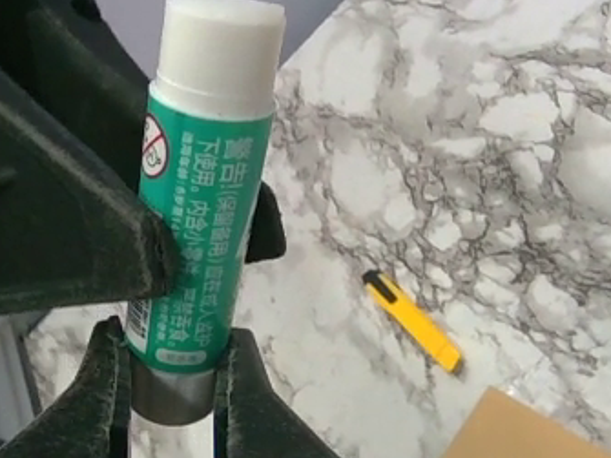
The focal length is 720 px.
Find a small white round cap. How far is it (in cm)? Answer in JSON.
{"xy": [219, 39], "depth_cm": 9.7}
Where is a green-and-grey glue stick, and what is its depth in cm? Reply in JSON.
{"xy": [210, 93], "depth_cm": 10.0}
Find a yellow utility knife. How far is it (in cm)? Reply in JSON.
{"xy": [385, 291], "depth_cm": 47.8}
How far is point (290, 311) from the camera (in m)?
0.54
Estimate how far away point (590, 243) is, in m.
0.41
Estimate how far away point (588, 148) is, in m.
0.44
